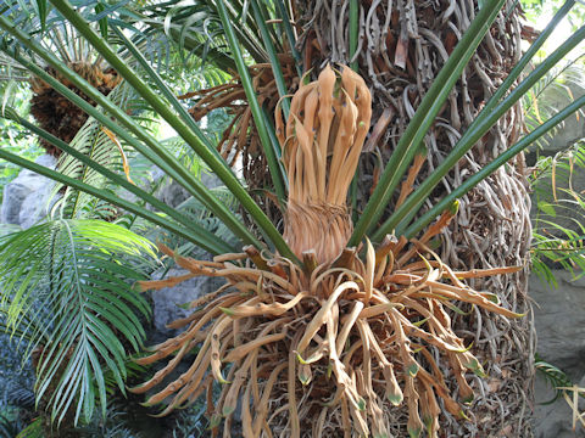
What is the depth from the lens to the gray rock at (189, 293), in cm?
225.8
